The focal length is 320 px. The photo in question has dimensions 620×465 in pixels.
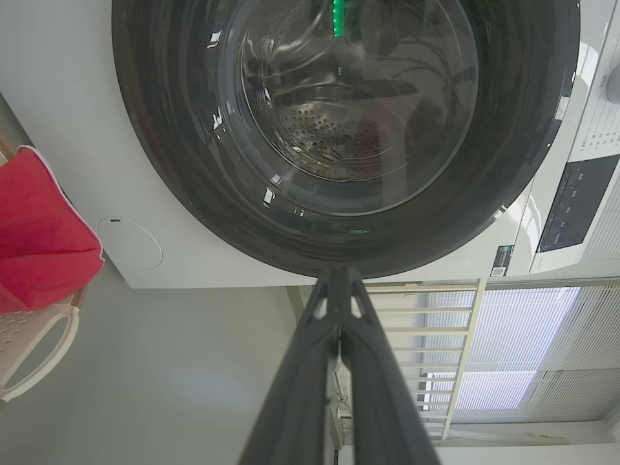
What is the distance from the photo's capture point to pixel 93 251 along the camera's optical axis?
366 mm

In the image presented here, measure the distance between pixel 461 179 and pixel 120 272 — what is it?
0.567 m

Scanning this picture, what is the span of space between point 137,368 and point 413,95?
0.677 metres

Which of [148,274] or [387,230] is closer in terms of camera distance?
[387,230]

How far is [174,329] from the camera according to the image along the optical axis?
0.754m

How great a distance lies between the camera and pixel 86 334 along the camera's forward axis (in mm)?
522

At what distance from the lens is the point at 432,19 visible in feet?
0.950

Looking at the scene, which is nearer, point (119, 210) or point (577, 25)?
point (577, 25)

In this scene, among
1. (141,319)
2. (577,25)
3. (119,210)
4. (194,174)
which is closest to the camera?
(577,25)

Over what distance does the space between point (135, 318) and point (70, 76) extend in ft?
1.427

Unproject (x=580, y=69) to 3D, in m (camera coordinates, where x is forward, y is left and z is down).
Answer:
(0.284, -0.279, -0.169)

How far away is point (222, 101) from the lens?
1.209 ft

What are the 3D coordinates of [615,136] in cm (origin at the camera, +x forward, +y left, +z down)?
(33.1, -36.8, -11.6)

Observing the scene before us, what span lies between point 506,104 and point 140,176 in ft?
1.509

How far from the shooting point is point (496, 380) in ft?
5.629

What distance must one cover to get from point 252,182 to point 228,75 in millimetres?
127

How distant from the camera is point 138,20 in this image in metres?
0.299

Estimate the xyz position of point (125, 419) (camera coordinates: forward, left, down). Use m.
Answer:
(0.590, 0.332, 0.338)

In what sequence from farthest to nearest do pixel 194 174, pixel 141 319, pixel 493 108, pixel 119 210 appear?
pixel 141 319
pixel 119 210
pixel 194 174
pixel 493 108

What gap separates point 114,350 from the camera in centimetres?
57.6

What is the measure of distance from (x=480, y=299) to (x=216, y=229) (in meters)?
1.400

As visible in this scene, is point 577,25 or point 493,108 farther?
point 493,108

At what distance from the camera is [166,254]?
1.737 feet
